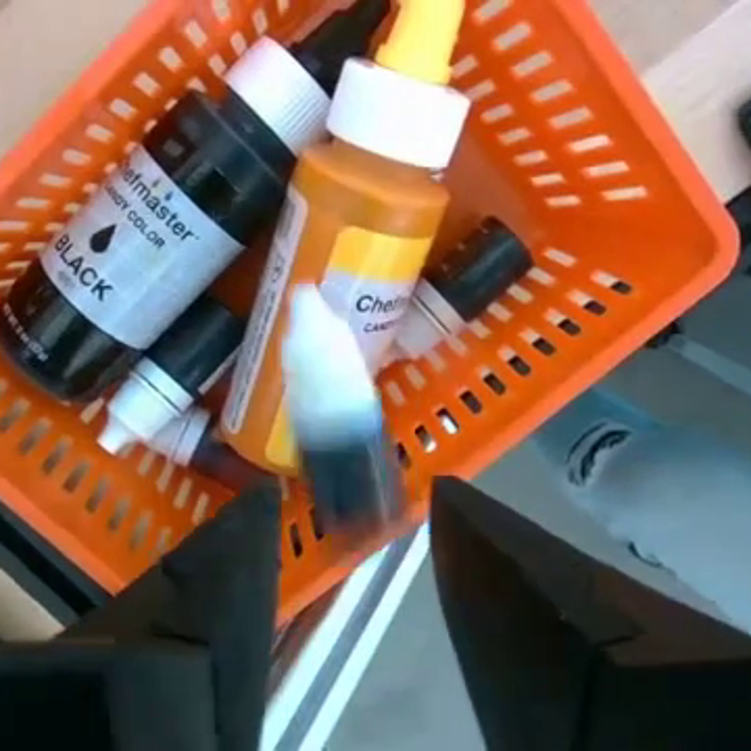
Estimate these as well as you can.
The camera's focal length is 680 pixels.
### Pick the item nearer the photo's right edge: the small dark bottle @ x=186, y=205 or the white cap @ x=399, y=115?
the white cap

### Which side of the white cap @ x=399, y=115 is the inner side, facing the small dark bottle @ x=186, y=205, in the image, right or left?
left

